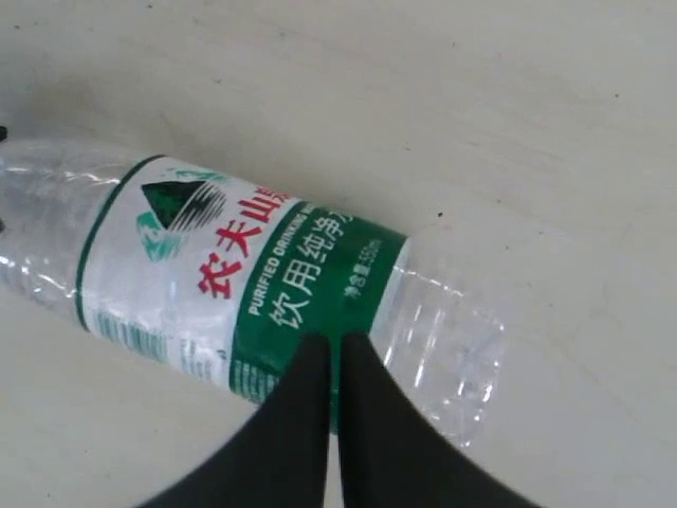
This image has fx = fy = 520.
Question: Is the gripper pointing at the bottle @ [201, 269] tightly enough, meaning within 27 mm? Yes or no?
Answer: No

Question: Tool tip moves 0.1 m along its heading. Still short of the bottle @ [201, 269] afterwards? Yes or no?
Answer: No

